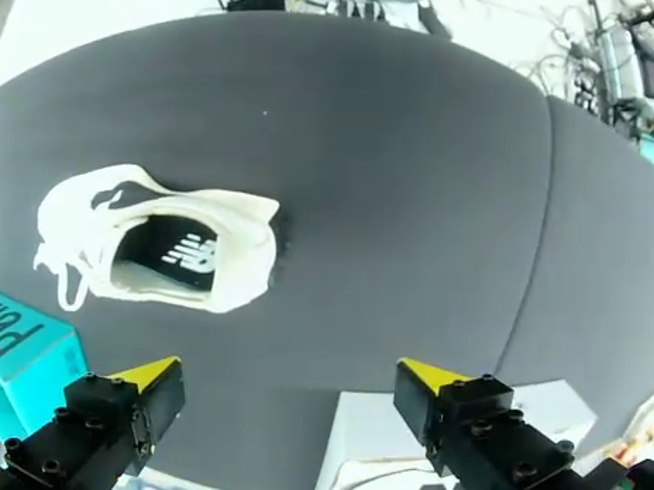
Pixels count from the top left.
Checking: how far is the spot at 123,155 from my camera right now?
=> The spot at 123,155 lies at roughly 25.4 centimetres from the camera.
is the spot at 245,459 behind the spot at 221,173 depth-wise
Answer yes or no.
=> yes
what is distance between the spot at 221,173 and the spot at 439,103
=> distance from the spot at 221,173 to the spot at 439,103 is roughly 21.9 centimetres
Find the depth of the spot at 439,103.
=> The camera sees the spot at 439,103 at a depth of 24.9 centimetres.
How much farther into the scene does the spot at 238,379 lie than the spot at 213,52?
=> Subtracting the depth of the spot at 213,52 from that of the spot at 238,379 gives 7.9 centimetres.
